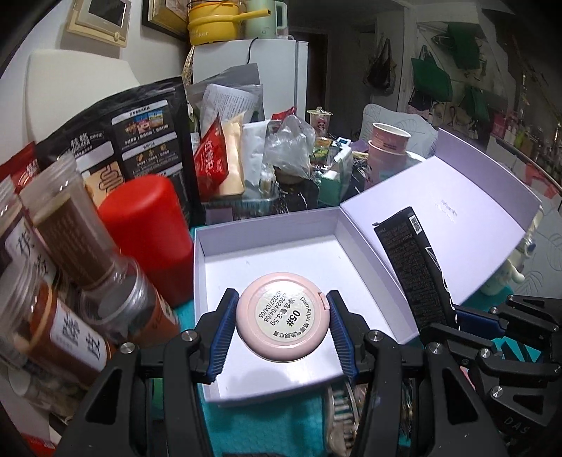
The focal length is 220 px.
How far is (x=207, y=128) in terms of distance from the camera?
0.463 meters

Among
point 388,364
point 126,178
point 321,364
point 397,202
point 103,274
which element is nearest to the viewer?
point 388,364

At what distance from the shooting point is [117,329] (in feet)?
0.444

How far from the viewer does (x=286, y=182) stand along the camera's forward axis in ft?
1.683

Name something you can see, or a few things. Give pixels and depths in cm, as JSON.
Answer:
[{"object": "carton", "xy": [411, 267], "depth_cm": 10.9}, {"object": "open pale lilac box", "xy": [267, 253], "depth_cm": 32.6}, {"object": "round pink compact", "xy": [283, 316], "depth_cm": 10.0}, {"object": "red canister", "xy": [148, 232], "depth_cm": 18.4}]

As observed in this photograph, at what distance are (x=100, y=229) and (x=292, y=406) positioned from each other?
24.2 cm

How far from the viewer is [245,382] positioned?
0.190m

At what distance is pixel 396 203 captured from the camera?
281mm

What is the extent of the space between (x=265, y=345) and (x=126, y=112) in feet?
1.027

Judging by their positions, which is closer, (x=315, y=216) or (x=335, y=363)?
(x=335, y=363)

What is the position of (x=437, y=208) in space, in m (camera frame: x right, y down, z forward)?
(0.223, -0.042, 0.243)

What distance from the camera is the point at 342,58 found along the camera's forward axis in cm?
226.4

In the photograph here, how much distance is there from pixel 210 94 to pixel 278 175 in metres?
0.272

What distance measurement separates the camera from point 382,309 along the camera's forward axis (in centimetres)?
24.8

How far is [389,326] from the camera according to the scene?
23.3 cm

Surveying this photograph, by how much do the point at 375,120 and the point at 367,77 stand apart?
5.200 feet

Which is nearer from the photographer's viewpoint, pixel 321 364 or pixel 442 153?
pixel 321 364

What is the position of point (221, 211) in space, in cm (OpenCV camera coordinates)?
(-10.4, -4.7, 37.4)
